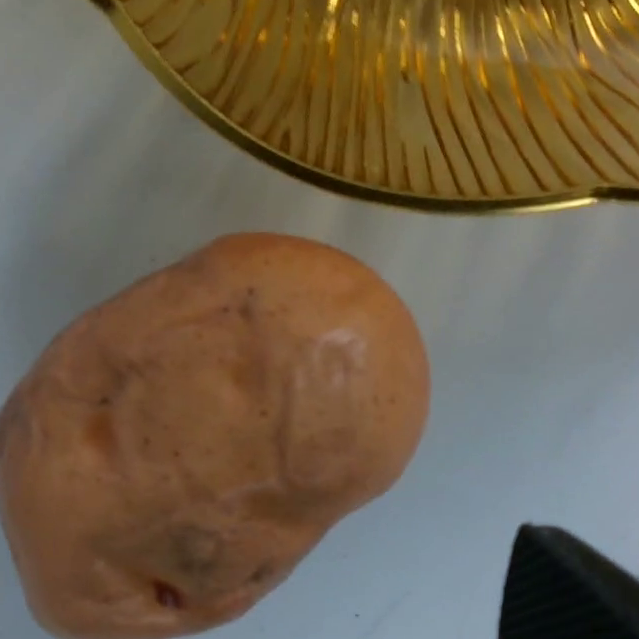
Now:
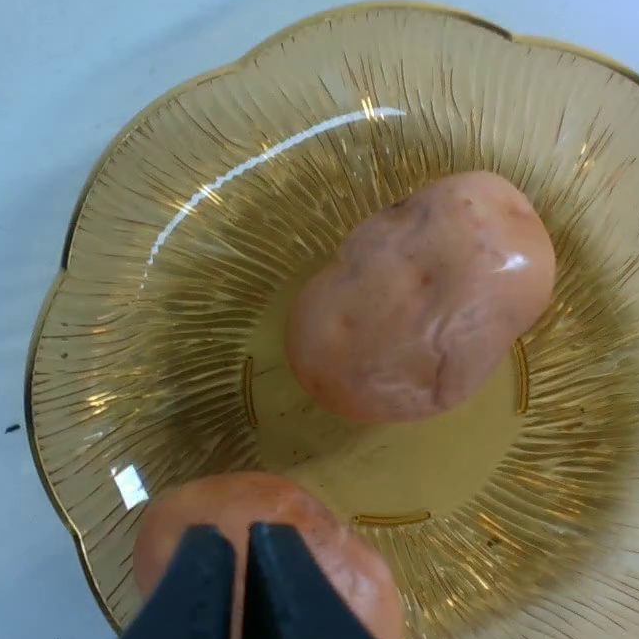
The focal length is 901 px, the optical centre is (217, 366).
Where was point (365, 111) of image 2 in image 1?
out of view
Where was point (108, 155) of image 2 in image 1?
out of view
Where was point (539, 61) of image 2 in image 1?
out of view
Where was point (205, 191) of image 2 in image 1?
out of view
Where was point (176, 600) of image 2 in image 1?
on the gripper
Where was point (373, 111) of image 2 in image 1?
out of view
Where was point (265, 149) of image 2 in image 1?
out of view
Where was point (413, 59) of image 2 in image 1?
out of view
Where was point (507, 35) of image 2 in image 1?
out of view
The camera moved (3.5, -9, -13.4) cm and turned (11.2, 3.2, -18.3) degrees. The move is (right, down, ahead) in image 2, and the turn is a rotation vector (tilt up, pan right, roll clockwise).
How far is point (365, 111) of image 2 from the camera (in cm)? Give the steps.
Match in image 1: out of view, so can't triangulate
Estimated depth ≈ 31.0 cm
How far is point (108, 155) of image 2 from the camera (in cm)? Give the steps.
Match in image 1: out of view, so can't triangulate
Estimated depth ≈ 30.9 cm
